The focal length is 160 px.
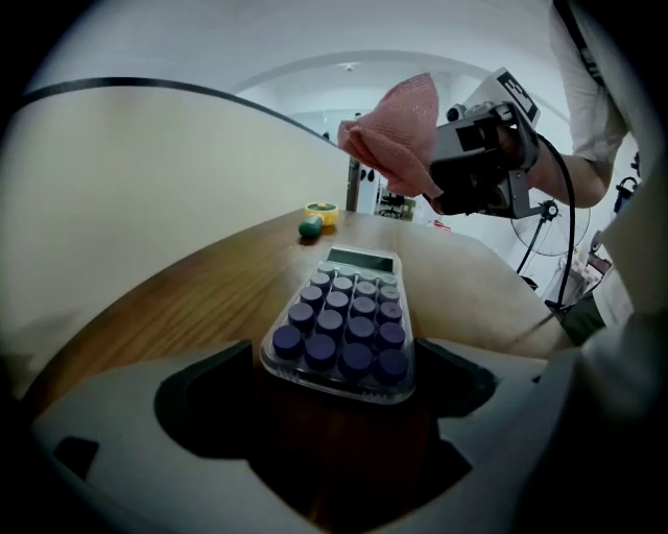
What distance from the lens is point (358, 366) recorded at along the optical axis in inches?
3.37

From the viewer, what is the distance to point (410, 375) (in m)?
0.09

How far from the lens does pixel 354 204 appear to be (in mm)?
1552

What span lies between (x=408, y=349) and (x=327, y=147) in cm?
72.9

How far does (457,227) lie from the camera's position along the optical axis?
1.58 meters

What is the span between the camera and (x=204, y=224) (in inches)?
8.52

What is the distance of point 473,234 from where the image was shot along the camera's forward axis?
1317 millimetres

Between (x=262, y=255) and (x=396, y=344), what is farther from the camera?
(x=262, y=255)

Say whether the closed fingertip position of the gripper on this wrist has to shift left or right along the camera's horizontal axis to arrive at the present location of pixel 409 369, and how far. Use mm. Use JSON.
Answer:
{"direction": "right", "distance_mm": 43}

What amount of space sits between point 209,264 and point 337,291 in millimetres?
191

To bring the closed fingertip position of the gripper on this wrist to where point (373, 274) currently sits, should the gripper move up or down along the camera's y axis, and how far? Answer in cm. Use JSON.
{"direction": "up", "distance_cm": 4.4}

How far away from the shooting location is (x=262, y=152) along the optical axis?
290 millimetres

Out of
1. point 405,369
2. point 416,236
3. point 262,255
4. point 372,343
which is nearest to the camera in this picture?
point 405,369

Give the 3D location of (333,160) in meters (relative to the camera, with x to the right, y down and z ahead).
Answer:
(-0.011, -0.493, 0.657)

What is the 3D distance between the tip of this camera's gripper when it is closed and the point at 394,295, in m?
0.05

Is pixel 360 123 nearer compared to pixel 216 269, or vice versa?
pixel 360 123

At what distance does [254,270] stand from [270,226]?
18.0cm

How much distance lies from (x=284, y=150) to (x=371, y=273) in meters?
0.41

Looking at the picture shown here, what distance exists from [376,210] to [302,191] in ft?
12.56

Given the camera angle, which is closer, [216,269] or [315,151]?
[216,269]

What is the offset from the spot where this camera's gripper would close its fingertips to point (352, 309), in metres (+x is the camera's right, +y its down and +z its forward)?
(0.005, -0.019, 0.009)

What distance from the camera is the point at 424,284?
0.18 m

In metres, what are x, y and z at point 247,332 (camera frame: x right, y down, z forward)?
(-0.071, 0.055, 0.112)

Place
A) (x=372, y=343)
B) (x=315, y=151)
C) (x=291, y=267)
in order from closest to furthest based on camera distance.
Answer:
(x=372, y=343), (x=291, y=267), (x=315, y=151)

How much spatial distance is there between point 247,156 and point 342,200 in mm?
723

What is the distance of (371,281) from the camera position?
14.0 centimetres

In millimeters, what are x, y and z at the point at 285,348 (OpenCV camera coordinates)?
(-33, 55, 94)
